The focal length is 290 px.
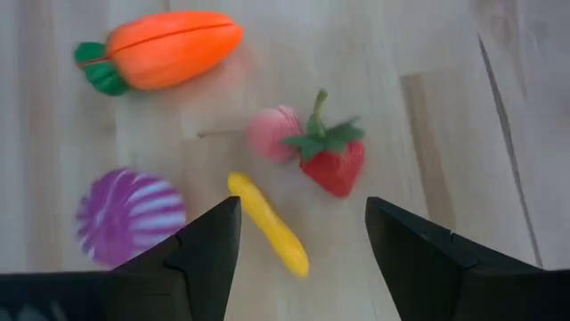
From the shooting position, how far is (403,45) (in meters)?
0.165

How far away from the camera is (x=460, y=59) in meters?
0.158

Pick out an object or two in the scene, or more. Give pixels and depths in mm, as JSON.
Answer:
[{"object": "strawberry", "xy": [334, 160], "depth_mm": 135}, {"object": "orange carrot", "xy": [165, 49], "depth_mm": 154}]

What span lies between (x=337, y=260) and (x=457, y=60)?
128mm

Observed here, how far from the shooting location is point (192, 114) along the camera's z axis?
0.604 ft

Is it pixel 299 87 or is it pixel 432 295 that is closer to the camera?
pixel 432 295

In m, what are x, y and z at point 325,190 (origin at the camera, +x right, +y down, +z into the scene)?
(0.024, 0.016, 0.163)

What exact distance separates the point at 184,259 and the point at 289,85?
0.133 metres

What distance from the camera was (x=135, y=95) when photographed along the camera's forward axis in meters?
0.193

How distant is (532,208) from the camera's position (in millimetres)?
143

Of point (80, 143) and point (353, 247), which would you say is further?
point (80, 143)

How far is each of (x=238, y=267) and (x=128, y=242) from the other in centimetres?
6.1

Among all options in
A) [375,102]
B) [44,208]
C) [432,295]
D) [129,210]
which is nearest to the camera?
[432,295]

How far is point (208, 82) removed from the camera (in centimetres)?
18.4

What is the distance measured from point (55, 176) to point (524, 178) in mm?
284

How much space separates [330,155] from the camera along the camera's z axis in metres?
0.135

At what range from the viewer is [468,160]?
5.94 inches

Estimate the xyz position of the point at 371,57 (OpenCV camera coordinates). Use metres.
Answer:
(0.051, -0.060, 0.167)
